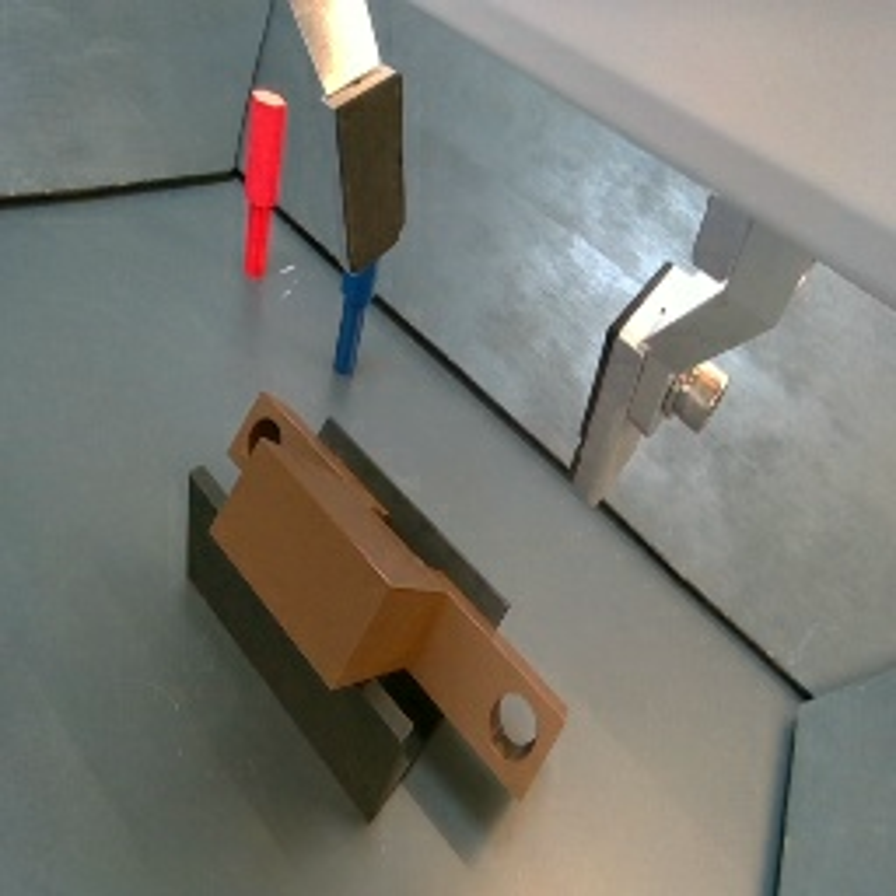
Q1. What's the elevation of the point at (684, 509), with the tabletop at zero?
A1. ~27 millimeters

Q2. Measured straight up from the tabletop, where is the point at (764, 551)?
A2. ~36 millimeters

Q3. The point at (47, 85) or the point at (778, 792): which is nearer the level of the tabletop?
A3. the point at (778, 792)

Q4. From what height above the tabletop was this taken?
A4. ~216 millimeters

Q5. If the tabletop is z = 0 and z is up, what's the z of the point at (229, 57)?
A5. ~66 millimeters

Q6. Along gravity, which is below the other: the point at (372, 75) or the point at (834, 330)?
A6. the point at (834, 330)

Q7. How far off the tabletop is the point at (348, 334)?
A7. ~24 millimeters

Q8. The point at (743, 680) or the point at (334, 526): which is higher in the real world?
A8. the point at (334, 526)

